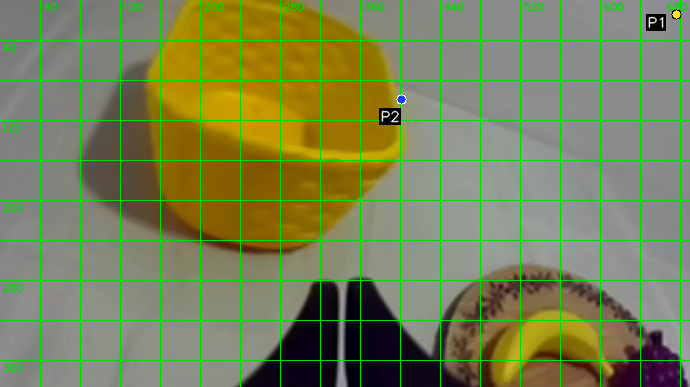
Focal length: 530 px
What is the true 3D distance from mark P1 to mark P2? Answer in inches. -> 18.0
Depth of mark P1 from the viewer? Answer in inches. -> 26.0
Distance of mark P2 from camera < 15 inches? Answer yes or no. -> No.
